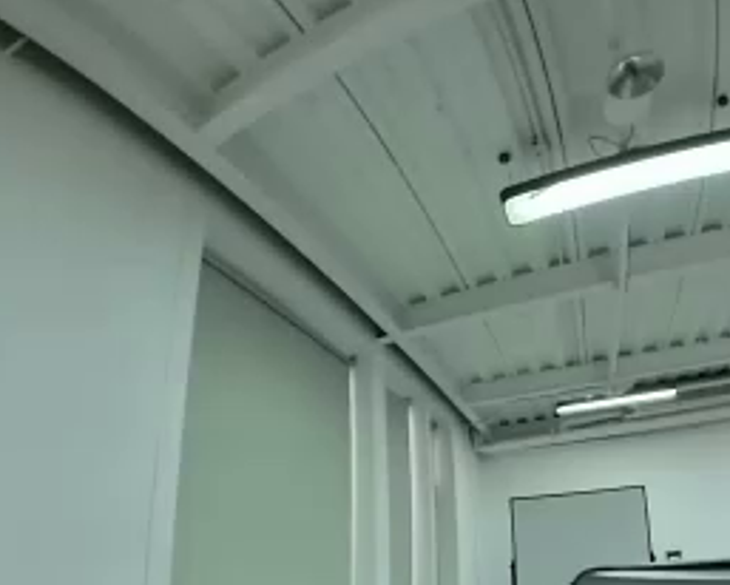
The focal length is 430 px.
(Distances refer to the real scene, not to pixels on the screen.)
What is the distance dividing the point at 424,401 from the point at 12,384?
11.907 ft

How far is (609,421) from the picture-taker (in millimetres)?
4495

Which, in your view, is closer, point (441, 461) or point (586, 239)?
point (586, 239)

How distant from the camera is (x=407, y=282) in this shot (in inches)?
124.11

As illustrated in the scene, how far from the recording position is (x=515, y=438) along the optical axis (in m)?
4.604

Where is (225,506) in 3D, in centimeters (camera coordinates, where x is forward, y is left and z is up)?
(157.8, 58.2, -89.3)

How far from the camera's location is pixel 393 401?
12.186 ft

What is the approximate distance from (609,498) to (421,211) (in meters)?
3.174

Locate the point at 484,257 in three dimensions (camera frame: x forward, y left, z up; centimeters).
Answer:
(294.5, -78.8, 24.9)

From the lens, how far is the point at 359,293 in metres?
2.855

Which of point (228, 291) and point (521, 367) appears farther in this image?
point (521, 367)

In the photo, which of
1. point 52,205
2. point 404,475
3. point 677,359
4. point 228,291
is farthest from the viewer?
point 677,359

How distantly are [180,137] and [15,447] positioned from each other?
1337 mm

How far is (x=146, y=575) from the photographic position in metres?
0.935

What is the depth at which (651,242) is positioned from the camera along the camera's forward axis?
2.859 m

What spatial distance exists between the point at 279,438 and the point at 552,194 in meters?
1.756

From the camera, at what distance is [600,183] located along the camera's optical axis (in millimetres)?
1857

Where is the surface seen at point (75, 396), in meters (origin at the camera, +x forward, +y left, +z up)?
(0.992, 0.798, -0.248)

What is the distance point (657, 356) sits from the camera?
4.123 m

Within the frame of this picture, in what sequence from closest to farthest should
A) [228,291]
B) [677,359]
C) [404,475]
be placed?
[228,291], [404,475], [677,359]

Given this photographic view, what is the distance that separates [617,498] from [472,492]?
1506mm

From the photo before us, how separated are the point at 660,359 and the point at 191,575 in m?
4.676

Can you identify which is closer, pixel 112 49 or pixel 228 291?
pixel 112 49
